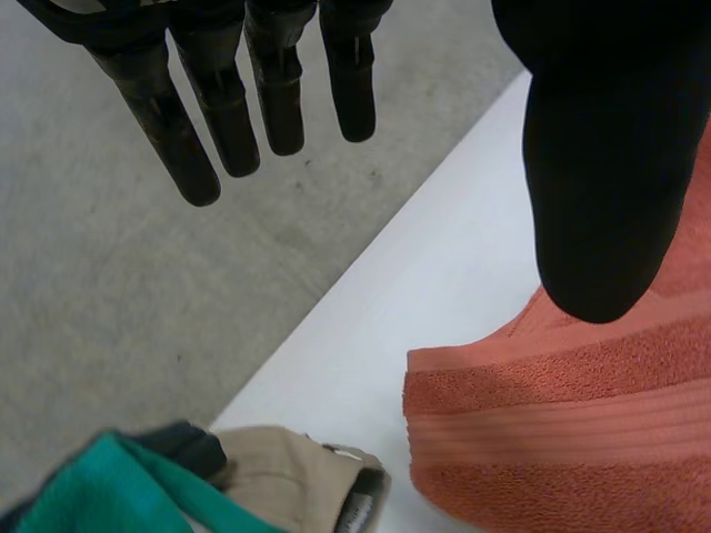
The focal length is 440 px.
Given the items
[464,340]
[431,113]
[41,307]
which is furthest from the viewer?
[431,113]

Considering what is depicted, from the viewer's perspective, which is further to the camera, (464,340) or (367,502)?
(464,340)

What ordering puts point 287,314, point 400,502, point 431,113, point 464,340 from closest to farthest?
point 400,502, point 464,340, point 287,314, point 431,113

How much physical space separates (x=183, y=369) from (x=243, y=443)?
272 mm

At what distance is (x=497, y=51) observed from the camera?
869 millimetres

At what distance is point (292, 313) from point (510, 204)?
1.205 ft

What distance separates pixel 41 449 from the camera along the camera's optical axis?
1.784ft

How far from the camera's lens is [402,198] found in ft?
2.534

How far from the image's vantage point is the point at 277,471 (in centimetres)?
34.0

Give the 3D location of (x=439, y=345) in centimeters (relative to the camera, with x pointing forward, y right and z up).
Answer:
(38.2, 7.2, -6.6)

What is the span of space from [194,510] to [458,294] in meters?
0.279

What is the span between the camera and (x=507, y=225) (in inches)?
17.80

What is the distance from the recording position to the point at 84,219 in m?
0.562

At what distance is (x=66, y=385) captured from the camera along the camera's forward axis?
55.4 cm

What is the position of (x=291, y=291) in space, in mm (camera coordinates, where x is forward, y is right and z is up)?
(686, -102, -33)

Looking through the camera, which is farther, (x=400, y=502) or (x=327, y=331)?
(x=327, y=331)

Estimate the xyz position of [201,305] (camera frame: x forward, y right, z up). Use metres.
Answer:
(0.627, -0.223, -0.051)

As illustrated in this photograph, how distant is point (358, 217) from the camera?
73.6cm

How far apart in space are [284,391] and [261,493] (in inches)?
7.92

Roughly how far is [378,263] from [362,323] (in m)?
0.142

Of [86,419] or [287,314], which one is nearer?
[86,419]

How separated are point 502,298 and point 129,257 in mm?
483

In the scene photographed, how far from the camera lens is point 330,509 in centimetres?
27.8
